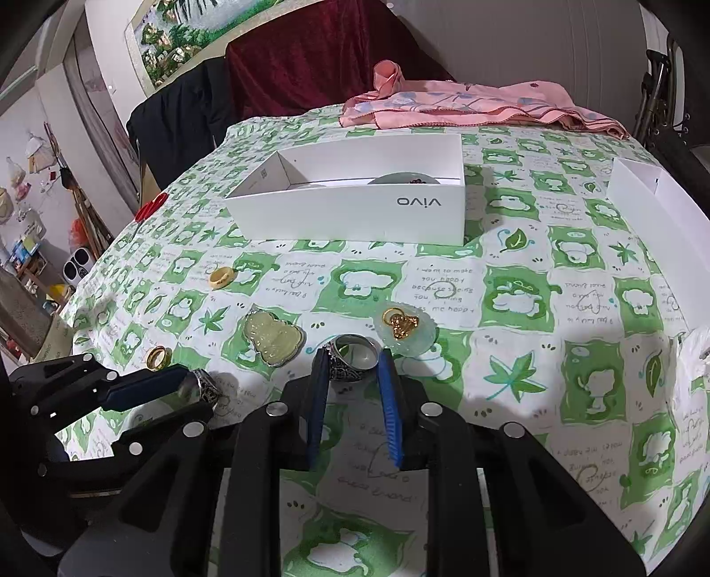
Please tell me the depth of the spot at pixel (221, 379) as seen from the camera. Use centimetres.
Roughly 14.0 centimeters.
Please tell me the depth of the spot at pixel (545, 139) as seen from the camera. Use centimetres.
Roughly 25.2 centimeters.
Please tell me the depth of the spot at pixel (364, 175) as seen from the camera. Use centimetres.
Roughly 24.7 centimeters.
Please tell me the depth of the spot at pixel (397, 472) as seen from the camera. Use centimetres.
Roughly 9.3 centimeters.
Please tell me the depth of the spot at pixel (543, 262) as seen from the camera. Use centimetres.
Roughly 13.9 centimeters.
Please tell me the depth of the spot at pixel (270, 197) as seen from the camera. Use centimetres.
Roughly 18.3 centimeters.
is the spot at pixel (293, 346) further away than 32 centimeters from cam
Nope.
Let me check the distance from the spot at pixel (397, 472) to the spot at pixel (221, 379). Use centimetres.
Roughly 10.9 centimeters.
